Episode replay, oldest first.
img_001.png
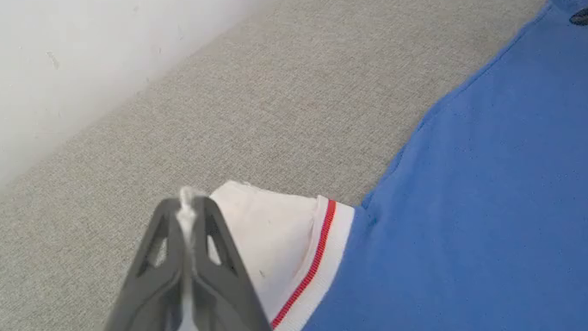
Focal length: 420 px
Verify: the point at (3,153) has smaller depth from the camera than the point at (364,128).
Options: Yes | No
No
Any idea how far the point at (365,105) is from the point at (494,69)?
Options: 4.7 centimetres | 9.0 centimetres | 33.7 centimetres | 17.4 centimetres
9.0 centimetres
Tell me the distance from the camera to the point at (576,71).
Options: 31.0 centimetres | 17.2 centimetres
31.0 centimetres
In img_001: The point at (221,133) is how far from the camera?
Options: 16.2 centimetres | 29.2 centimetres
29.2 centimetres
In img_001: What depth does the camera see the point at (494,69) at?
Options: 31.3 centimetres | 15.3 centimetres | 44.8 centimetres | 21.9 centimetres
31.3 centimetres
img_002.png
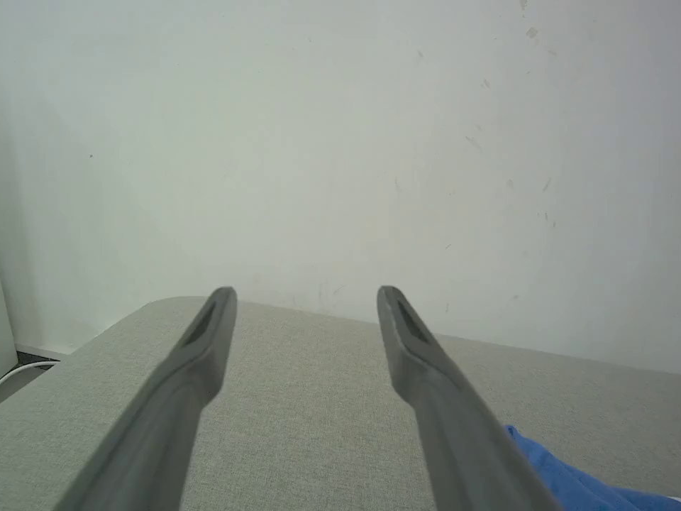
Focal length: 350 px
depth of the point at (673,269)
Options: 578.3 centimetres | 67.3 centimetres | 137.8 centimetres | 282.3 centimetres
67.3 centimetres
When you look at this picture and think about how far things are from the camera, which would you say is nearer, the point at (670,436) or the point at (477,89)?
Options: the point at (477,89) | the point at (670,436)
the point at (670,436)
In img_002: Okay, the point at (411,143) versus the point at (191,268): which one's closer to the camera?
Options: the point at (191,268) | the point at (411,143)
the point at (411,143)
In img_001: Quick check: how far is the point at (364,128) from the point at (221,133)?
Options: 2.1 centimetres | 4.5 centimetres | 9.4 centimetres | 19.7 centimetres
9.4 centimetres
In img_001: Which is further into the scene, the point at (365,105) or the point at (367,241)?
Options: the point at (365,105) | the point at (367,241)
the point at (365,105)
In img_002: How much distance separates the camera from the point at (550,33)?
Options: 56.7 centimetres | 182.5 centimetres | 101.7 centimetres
56.7 centimetres
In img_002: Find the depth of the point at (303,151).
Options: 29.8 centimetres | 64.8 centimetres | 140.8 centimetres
64.8 centimetres
